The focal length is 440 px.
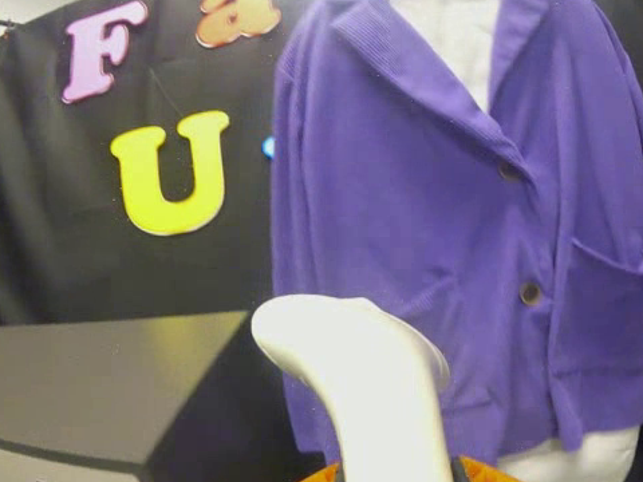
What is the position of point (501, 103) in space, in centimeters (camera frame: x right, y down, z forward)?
(10.3, -9.7, 23.5)

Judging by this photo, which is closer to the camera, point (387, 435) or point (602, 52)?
point (387, 435)

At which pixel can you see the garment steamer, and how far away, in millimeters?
(390, 471), 104 millimeters

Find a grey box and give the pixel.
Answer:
(68, 419)

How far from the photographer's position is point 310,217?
255 millimetres

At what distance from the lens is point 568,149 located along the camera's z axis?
0.740 feet

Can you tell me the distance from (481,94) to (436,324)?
15.8cm

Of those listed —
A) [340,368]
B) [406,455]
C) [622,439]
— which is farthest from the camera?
[622,439]

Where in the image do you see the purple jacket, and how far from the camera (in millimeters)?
[472, 205], 241 millimeters

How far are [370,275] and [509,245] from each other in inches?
3.23

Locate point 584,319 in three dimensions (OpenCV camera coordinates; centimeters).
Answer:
(15.7, 5.3, 22.6)

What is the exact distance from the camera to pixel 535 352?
22.7 centimetres

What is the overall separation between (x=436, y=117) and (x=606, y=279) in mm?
151

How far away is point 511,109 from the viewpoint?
0.236 metres

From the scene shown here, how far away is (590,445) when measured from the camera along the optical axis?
22.5 cm

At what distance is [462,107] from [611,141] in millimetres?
102

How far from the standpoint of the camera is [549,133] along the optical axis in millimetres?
232

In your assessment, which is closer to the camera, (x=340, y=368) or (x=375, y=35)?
(x=340, y=368)

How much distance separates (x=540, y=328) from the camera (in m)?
0.227

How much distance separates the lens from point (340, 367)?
14.2cm
